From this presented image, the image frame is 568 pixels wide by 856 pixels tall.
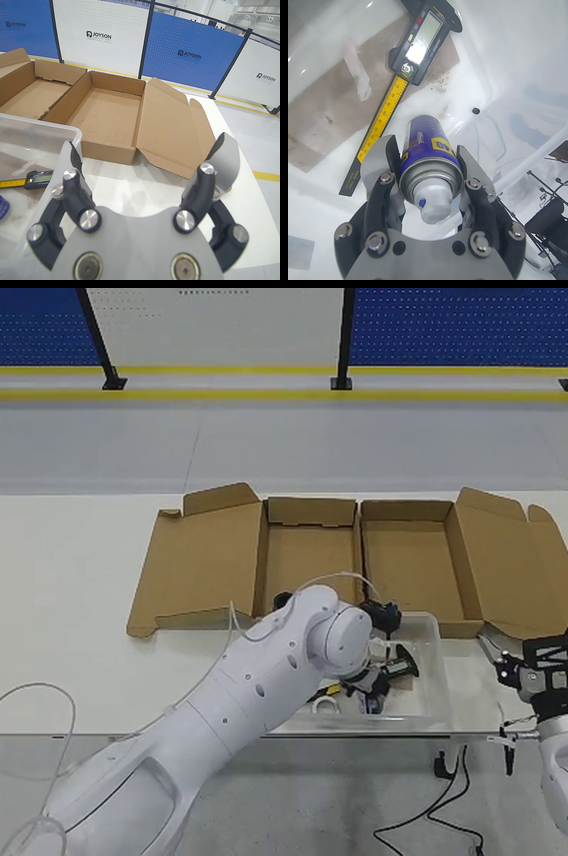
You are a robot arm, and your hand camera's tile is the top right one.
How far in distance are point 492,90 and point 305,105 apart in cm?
21.1

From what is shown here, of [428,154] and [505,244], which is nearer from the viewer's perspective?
[505,244]

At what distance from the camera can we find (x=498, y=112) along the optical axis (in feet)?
0.605

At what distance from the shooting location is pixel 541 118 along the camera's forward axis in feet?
0.445

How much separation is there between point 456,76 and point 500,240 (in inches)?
6.15

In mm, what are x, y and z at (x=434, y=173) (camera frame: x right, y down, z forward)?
(4, 21, 90)

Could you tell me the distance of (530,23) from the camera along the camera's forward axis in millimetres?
134

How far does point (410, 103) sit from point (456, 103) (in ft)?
0.187

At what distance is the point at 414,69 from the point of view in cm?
13.2

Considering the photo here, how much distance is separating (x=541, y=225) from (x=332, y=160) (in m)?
1.913

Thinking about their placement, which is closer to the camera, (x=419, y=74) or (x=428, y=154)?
(x=428, y=154)

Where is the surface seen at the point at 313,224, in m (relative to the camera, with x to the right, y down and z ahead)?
(-0.145, 0.106, 0.164)

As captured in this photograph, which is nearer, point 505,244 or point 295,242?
point 505,244

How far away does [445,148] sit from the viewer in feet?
0.345

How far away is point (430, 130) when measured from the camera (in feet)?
0.419

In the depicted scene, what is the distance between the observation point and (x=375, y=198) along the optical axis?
0.080m

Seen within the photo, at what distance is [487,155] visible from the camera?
156 millimetres

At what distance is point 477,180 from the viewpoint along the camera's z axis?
9.5 centimetres

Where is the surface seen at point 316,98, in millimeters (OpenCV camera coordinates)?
(-105, -39, 130)

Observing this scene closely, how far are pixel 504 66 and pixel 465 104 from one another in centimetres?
6.6

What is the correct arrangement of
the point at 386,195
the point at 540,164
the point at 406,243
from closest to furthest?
the point at 406,243
the point at 386,195
the point at 540,164

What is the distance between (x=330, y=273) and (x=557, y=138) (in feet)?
0.866

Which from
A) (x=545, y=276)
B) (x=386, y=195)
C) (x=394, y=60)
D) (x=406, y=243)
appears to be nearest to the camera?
(x=406, y=243)
